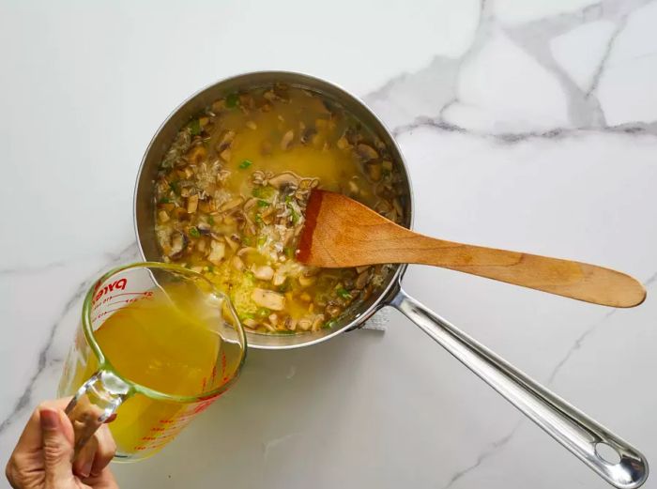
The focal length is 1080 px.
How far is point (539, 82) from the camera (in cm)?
85.9
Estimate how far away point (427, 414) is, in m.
0.85
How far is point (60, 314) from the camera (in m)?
0.85
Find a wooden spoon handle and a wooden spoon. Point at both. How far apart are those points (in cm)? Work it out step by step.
Wooden spoon handle: pixel (521, 269), depth ~ 71.4 cm
Wooden spoon: pixel (398, 243), depth ~ 76.1 cm
Difference across the image ~ 8.0 cm
Depth difference = 76.1 - 71.4 = 4.7 cm
Total distance = sqrt(difference across the image**2 + depth difference**2) = sqrt(8.0**2 + 4.7**2) = 9.3 cm
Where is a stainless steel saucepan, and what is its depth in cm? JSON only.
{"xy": [431, 323], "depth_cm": 76.3}
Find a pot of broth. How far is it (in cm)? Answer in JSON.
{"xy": [264, 195], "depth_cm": 82.9}
